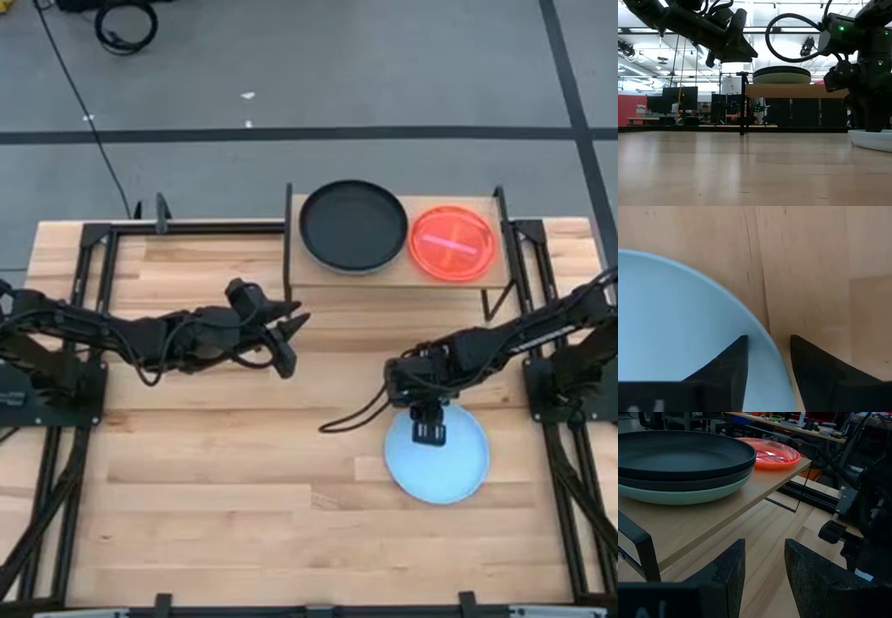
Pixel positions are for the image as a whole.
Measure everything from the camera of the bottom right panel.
Measured only along the gripper's pointing direction, how far away from the fingertips is the pale green plate at pixel <670, 494>?
a) 7.1 cm
b) 10.3 cm
c) 4.9 cm
a
In this wrist-cam shot, is the pale green plate at pixel <670, 494> on the left or the right side of the fingers?
a) left
b) right
a
Would the jaws have to travel up or down in the wrist-cam image to be aimed directly at the pale green plate at pixel <670, 494>?
a) up
b) down
a
